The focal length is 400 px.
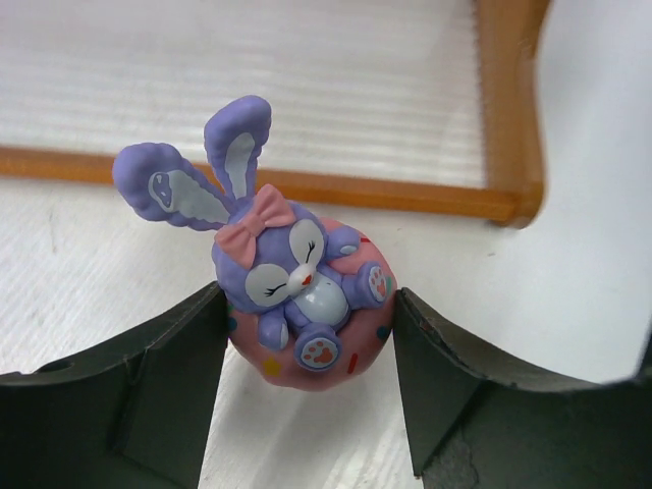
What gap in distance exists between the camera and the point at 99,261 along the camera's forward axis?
199mm

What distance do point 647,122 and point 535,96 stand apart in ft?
0.377

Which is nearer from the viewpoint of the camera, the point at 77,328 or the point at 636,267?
the point at 77,328

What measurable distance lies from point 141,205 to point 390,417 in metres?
0.155

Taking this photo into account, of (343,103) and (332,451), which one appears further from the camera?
(343,103)

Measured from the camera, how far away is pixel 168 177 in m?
0.088

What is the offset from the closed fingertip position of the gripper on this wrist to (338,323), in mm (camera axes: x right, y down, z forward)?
(10, 6, -23)

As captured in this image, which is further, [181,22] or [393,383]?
[181,22]

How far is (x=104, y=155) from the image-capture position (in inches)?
7.73

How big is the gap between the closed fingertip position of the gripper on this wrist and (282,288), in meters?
0.036

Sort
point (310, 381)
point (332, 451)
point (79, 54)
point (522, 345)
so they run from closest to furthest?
point (310, 381) < point (332, 451) < point (522, 345) < point (79, 54)

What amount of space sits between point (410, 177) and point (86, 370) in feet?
0.628

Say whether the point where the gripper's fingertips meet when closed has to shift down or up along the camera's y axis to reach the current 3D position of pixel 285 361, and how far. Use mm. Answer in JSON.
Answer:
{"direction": "down", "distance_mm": 18}

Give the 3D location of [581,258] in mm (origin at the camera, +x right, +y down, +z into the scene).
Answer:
(145, 5, 223)

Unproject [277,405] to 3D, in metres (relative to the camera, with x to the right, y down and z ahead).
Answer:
(-0.022, 0.073, 0.187)

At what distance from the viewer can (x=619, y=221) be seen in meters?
0.232

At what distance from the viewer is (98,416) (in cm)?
6.5

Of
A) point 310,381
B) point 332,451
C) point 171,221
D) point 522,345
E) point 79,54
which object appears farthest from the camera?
point 79,54

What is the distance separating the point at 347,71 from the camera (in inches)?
9.59

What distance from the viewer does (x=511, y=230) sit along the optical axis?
224 millimetres

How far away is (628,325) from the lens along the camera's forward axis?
0.213 m

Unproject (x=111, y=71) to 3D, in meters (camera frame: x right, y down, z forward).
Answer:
(-0.122, -0.102, 0.228)

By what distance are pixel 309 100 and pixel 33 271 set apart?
0.563 feet

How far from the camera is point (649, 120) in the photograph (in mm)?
256

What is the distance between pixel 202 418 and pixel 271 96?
0.596 ft

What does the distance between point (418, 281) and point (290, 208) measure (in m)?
0.118

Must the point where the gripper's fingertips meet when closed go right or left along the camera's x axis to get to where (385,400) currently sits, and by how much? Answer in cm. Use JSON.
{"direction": "right", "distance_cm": 3.5}
